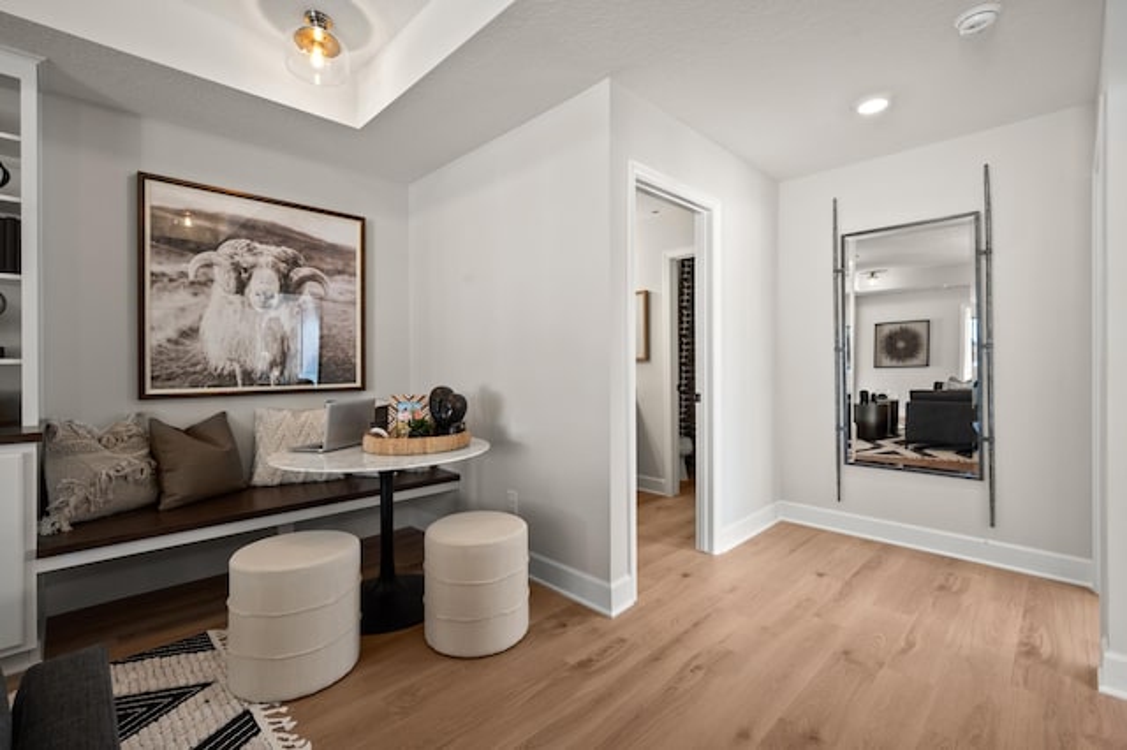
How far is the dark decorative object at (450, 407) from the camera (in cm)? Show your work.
Edges: (446, 386), (446, 434)
Actual span ≈ 22.5 cm
Span in pixels = 434 − 386 = 48 px
Focal length ≈ 540 px
Depth = focal length × actual span / span in pixels = 540 × 22.5 / 48 = 253.1 cm
